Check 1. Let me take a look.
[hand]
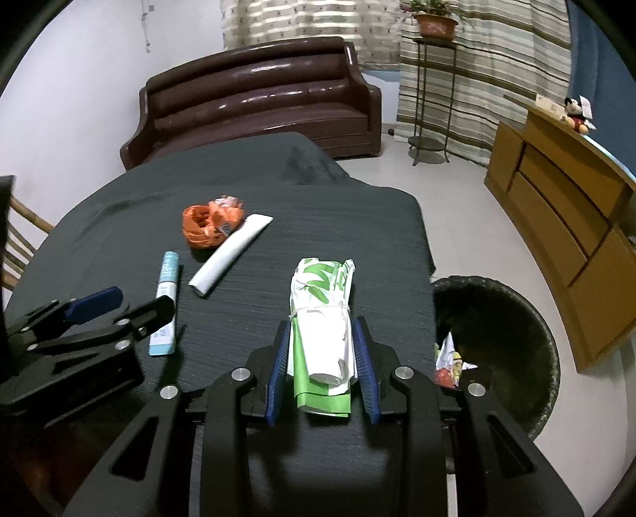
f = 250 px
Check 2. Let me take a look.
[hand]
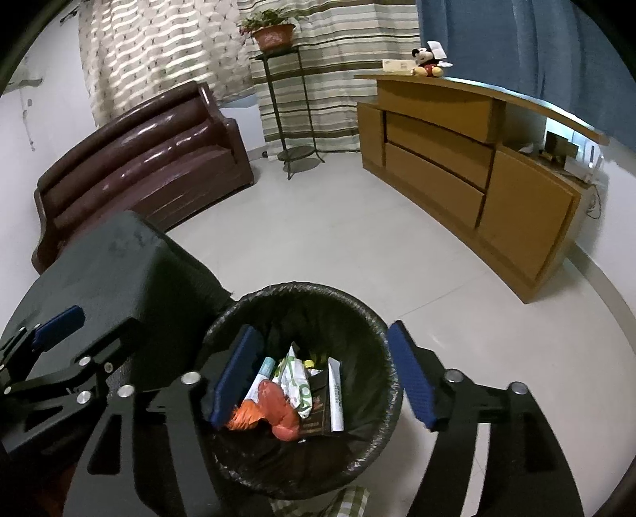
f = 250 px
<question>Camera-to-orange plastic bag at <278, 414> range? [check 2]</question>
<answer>25.2 centimeters</answer>
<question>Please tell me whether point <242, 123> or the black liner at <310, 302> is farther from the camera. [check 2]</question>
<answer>Point <242, 123></answer>
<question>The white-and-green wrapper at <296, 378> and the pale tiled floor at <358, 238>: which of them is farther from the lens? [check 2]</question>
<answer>The pale tiled floor</answer>
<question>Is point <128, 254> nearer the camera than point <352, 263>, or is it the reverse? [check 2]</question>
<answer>Point <128, 254></answer>
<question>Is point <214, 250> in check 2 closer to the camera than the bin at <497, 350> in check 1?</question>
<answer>No</answer>
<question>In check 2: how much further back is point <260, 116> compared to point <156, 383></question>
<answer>162.6 centimeters</answer>
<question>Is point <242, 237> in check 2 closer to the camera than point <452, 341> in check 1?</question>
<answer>No</answer>
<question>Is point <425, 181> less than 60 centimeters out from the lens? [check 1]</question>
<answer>No</answer>
